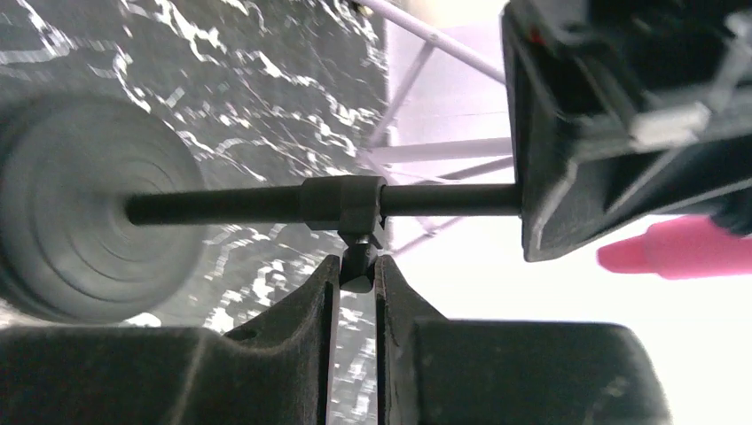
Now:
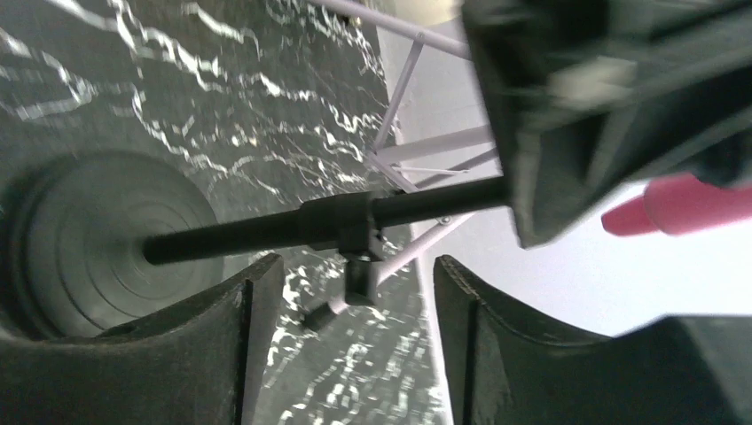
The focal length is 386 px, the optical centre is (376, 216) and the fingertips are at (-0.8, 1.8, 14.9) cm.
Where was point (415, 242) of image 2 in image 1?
[398, 251]
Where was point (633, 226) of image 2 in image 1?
[628, 263]
